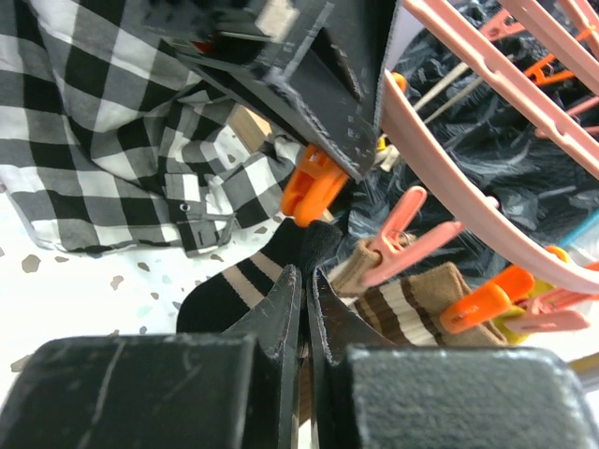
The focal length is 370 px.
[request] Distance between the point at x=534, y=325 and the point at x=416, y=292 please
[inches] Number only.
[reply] 3.0
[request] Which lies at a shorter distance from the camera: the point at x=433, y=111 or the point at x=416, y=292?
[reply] point at x=416, y=292
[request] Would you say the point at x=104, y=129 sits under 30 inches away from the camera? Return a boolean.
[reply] true
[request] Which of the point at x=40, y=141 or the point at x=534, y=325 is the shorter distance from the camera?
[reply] point at x=534, y=325
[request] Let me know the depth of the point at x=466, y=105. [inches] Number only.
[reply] 18.1
